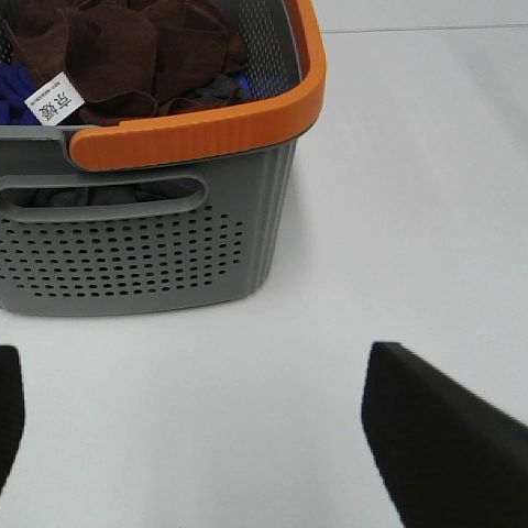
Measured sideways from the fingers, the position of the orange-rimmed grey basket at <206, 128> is 1 cm right.
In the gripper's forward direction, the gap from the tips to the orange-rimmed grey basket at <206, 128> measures 17 cm.
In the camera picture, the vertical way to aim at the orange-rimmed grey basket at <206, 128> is up.
